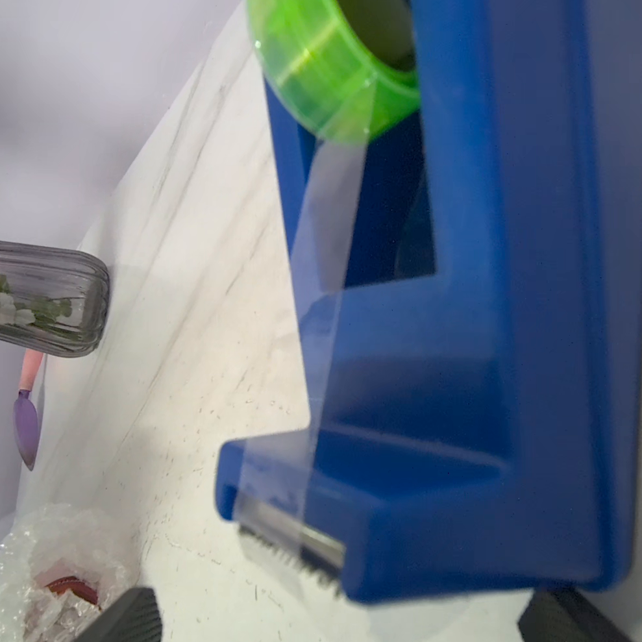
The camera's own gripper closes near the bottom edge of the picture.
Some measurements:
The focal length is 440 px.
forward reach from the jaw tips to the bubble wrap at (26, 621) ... 0.097 meters.
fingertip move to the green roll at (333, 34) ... Left: 0.002 meters, up: 0.101 meters, forward: 0.024 meters.
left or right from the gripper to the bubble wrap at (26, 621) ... Left.
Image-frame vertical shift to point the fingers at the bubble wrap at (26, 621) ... Down.
